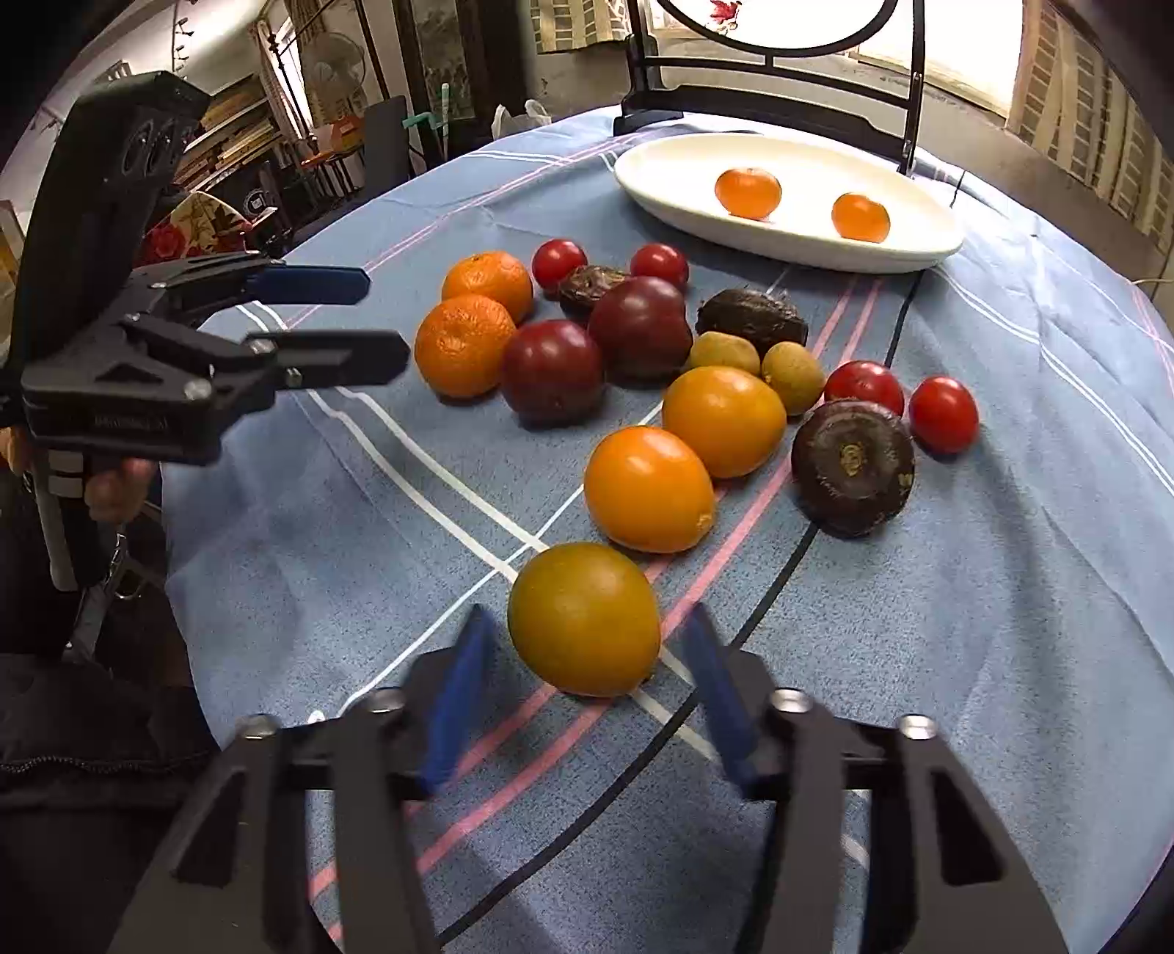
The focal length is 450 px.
Q: Flicking between left and right images of a stereo camera here, which would appear to jump more: the yellow-green fruit at [585, 624] or the dark purple-brown round fruit at [552, 365]?
A: The yellow-green fruit
Q: Which side of the dark brown fruit at [853, 448] is the inner side, facing the yellow-green fruit at [585, 624], in the image, left or right?
A: Left
Q: If the robot finishes with the yellow-green fruit at [585, 624] and moves on to the dark brown fruit at [853, 448], is its sideways motion in the image to the right or left?
A: Right
Q: If they were exactly equal in size, which would fill more of the frame: the dark purple-brown round fruit at [552, 365] or the yellow-green fruit at [585, 624]?
A: The yellow-green fruit
